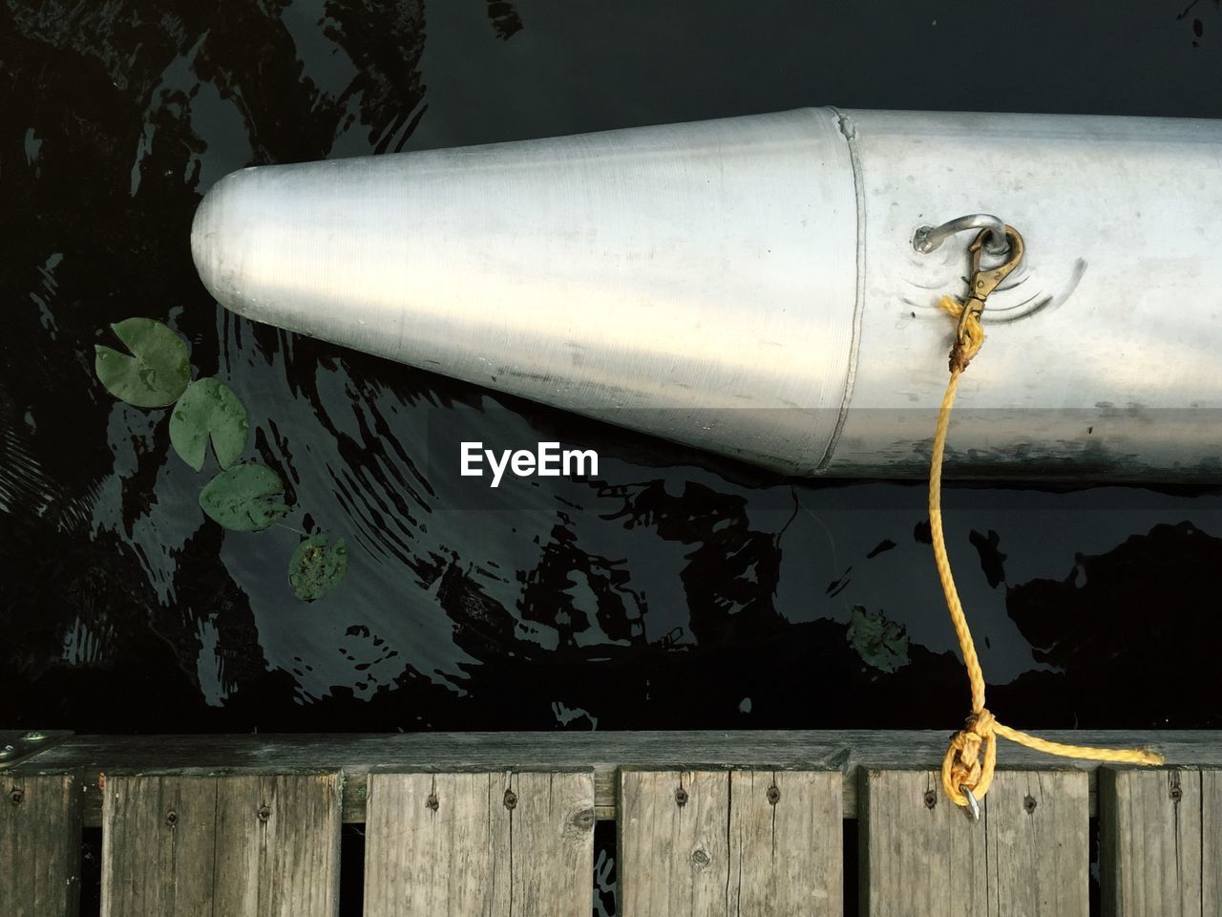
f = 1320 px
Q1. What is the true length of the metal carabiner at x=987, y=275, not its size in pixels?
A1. 83 millimetres

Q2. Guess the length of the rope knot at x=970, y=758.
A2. 65 millimetres

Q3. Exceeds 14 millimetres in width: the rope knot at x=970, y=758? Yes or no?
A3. yes

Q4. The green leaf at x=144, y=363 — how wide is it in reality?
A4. 70 millimetres

